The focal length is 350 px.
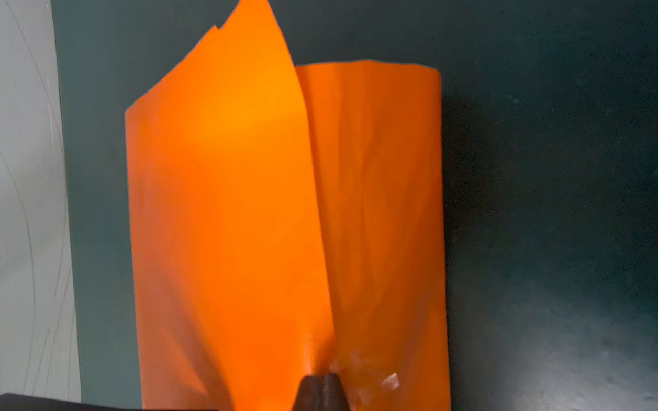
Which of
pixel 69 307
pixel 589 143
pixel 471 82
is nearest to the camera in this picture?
pixel 589 143

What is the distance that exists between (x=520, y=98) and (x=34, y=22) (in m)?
0.73

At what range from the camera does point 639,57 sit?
0.366 feet

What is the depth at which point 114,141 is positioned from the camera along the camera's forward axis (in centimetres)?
39.4

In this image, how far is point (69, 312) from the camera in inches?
22.98

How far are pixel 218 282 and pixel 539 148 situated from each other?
0.406ft

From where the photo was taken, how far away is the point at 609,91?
0.12m

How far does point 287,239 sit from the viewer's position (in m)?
0.10

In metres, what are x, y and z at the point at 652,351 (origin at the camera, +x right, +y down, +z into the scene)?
(0.098, 0.041, 0.113)

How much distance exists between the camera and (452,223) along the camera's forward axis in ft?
0.49

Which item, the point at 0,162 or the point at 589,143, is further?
the point at 0,162

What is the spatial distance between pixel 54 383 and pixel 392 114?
0.73 m

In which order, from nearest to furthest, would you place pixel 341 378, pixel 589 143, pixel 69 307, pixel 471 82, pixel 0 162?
1. pixel 341 378
2. pixel 589 143
3. pixel 471 82
4. pixel 0 162
5. pixel 69 307

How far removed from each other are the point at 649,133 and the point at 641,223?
0.084 ft

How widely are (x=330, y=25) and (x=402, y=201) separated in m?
0.12

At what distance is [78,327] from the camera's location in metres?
0.53

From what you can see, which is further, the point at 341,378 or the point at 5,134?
the point at 5,134

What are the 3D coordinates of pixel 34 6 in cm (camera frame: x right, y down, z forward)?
(-48.6, -30.6, 54.6)

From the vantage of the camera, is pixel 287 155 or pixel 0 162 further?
pixel 0 162

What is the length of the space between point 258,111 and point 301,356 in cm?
6.9

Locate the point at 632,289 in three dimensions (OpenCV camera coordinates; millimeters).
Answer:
(94, 24, 116)

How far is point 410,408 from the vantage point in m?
0.12

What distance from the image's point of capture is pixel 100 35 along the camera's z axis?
41.0 cm
